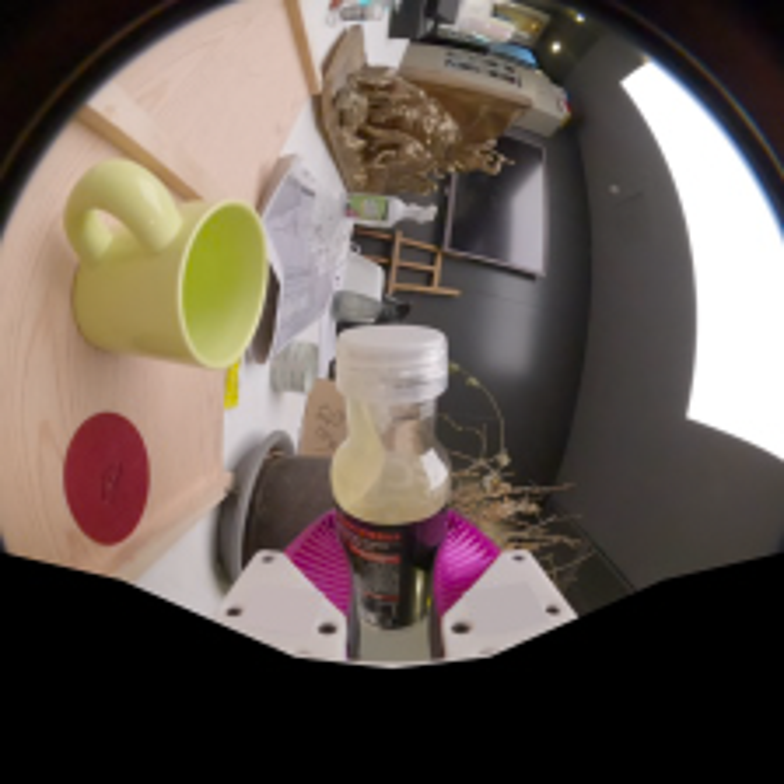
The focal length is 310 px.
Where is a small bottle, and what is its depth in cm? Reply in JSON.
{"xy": [390, 477], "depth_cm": 9.7}
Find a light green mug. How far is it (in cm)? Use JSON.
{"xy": [173, 281], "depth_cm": 7.9}
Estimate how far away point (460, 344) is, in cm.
240.2
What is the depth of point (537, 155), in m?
2.043
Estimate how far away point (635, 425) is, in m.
1.693
